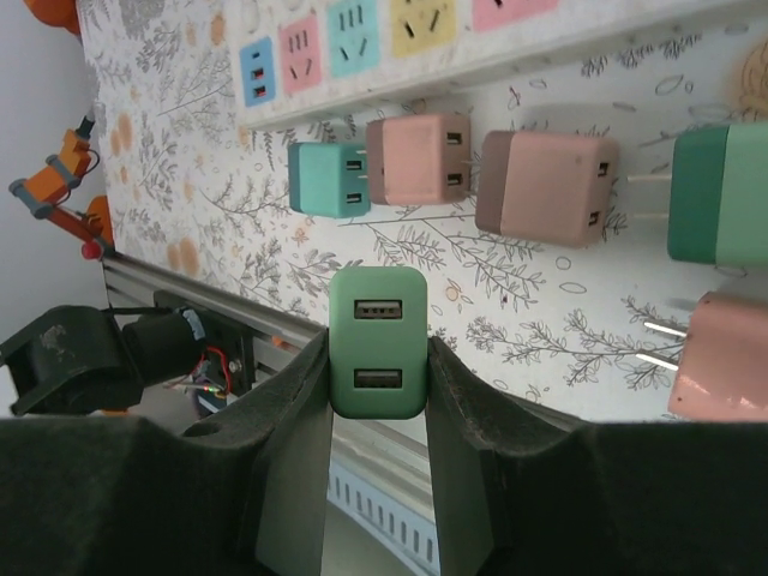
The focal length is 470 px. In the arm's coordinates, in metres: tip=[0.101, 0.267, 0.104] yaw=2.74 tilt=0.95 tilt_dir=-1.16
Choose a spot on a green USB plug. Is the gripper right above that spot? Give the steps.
Green USB plug: pixel (378, 312)
Spot straight below the gripper: (534, 288)
Offset right in the picture ≈ 0.016 m, after correcting for the viewing angle (in raw pixels, the point is left of the landing spot)
Offset up in the picture ≈ 0.020 m, after correcting for the viewing angle (in raw pixels, the point is below the landing spot)
Picture right, in the arm's axes = (cos(yaw), sin(yaw)) = (cos(2.74), sin(2.74)) = (-0.920, 0.391)
Picture up, in the arm's axes = (-sin(yaw), cos(yaw)) = (-0.391, -0.920)
Move = offset right × picture right + offset up × picture up = 0.016 × (-0.920, 0.391) + 0.020 × (-0.391, -0.920) = (-0.023, -0.012) m
Target = tip + move = (0.101, 0.267) + (-0.023, -0.012) = (0.078, 0.255) m
Length of the move = √((-0.023)² + (-0.012)²) = 0.026 m
Lined up (within 0.02 m)? 0.026 ≥ 0.02, so no
